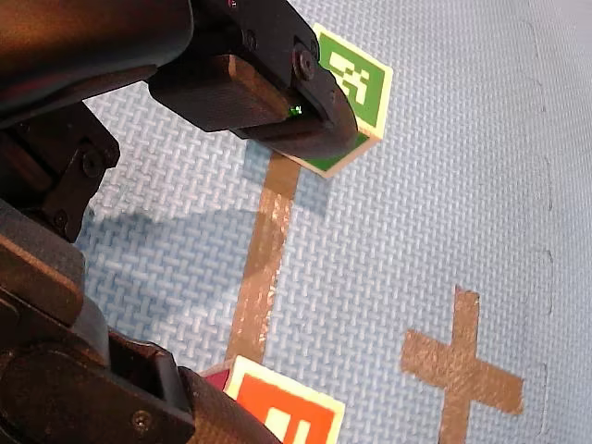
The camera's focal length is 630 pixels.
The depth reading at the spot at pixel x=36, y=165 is 11.7 cm.
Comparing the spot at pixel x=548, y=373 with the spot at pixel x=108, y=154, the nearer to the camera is the spot at pixel x=108, y=154.
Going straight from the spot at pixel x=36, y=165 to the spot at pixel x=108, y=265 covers 6.5 cm.
